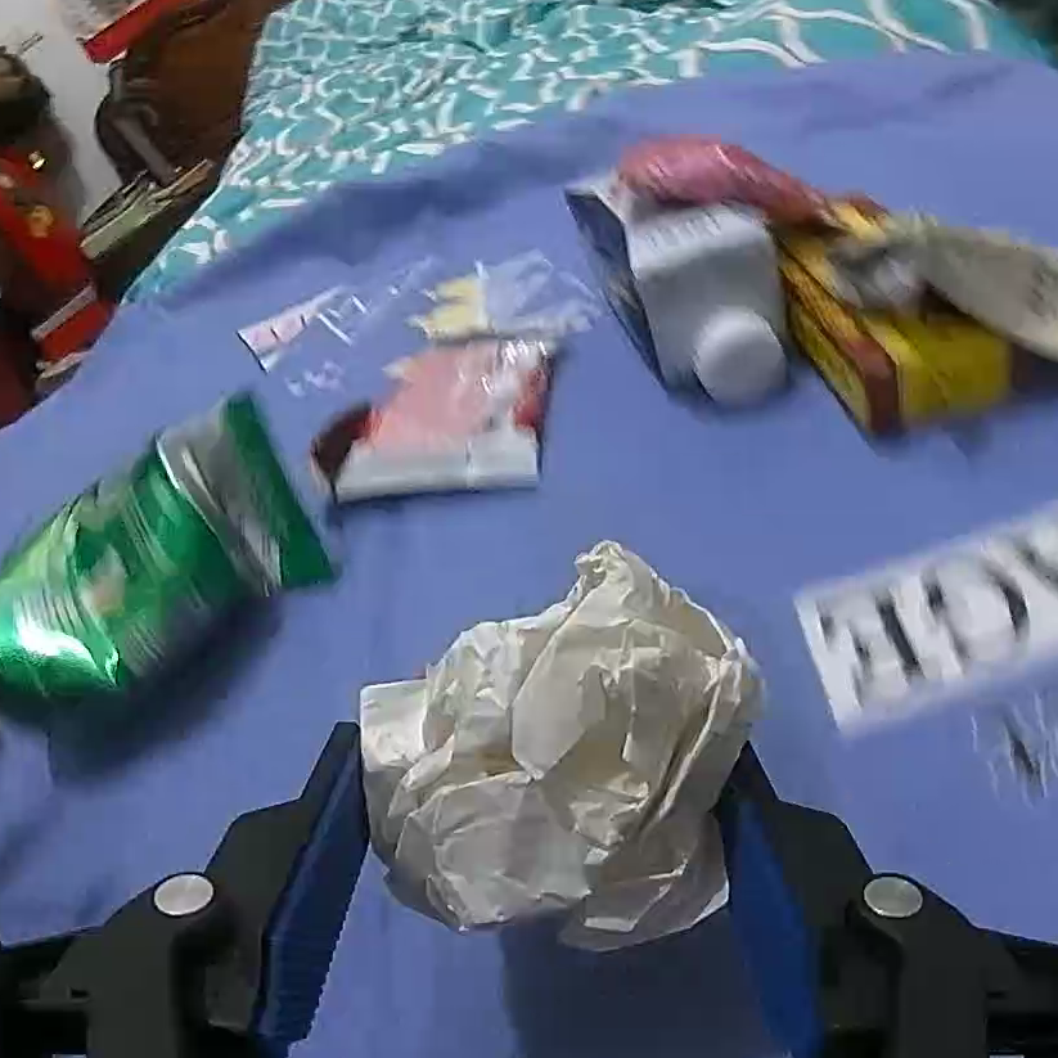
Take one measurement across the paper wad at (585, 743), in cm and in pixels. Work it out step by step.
Real size ≈ 5.1 cm
Endpoints: (360, 707), (733, 767)
Apparent size = sqrt((733 - 360)^2 + (767 - 707)^2) = 378 px
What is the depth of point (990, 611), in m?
0.16
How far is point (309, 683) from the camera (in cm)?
22.5
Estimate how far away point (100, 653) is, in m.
0.21
